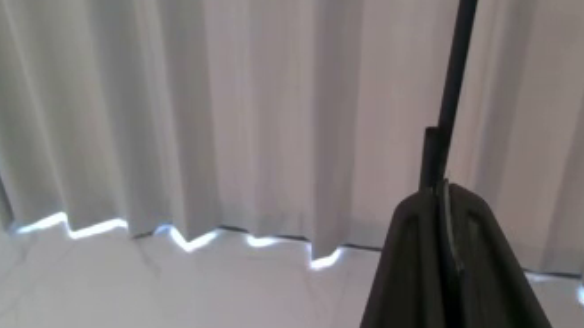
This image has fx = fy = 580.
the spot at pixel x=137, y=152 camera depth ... 170.8 centimetres
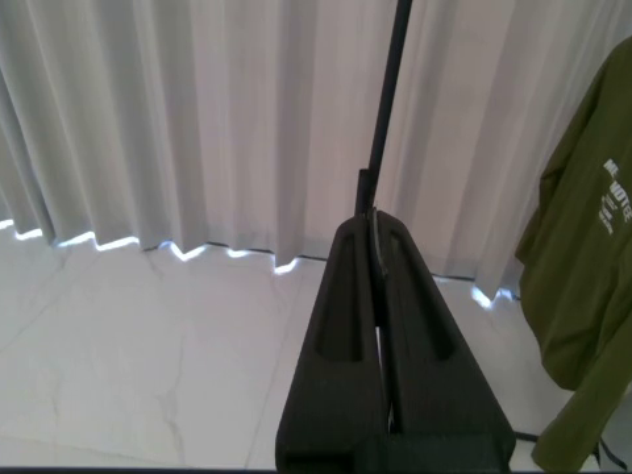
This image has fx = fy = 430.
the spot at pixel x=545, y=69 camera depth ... 124.9 centimetres
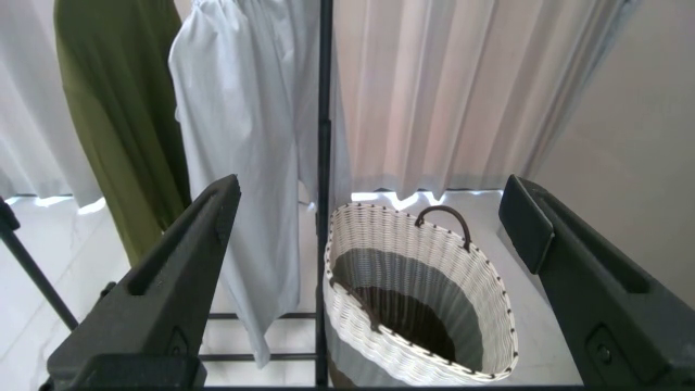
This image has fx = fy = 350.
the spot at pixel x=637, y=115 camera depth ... 106.7 centimetres
